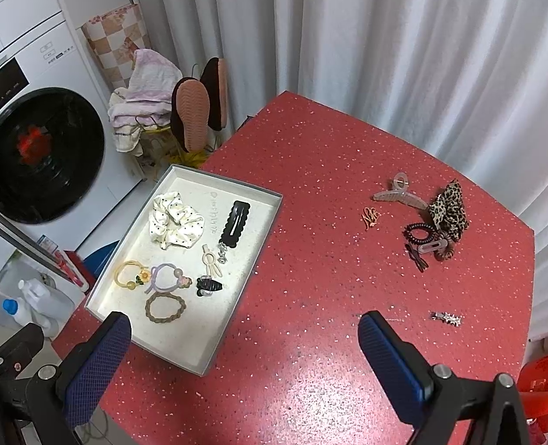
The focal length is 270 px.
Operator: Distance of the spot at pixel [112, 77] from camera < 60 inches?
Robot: yes
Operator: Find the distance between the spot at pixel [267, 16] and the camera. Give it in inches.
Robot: 23.3
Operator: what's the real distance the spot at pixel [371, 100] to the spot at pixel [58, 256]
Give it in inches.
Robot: 44.2
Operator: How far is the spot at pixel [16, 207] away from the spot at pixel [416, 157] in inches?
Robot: 46.9
